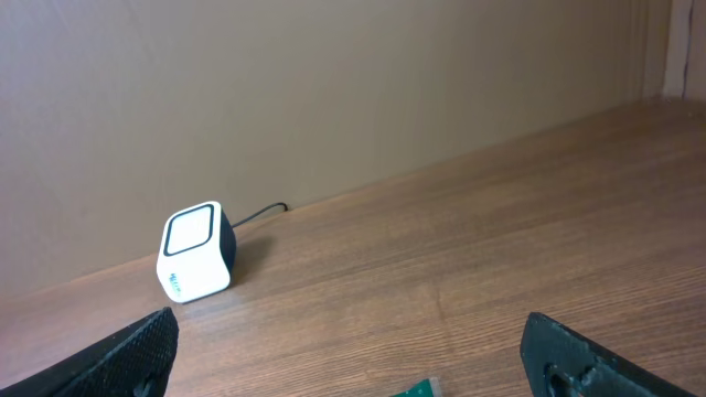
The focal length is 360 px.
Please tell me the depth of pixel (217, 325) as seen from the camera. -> 0.415 m.
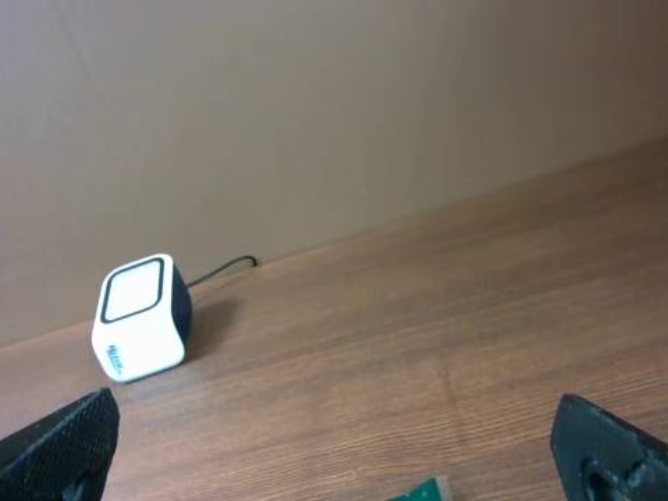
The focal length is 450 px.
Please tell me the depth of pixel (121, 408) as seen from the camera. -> 0.445 m.
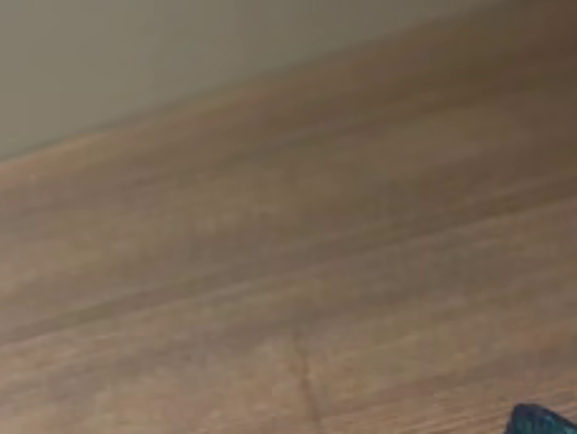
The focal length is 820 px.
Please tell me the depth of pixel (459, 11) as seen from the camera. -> 0.645 m.
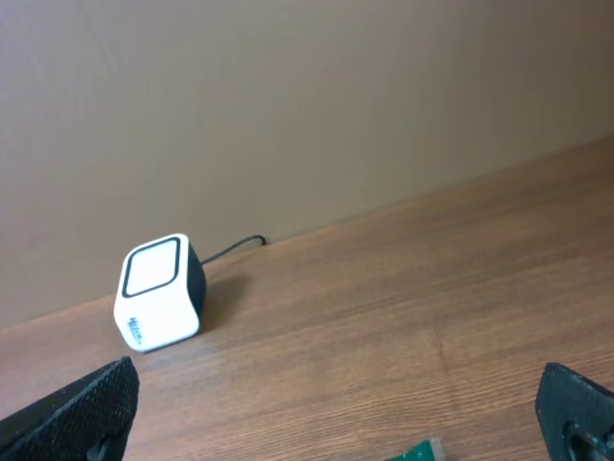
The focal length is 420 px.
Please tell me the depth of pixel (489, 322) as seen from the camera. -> 0.342 m.
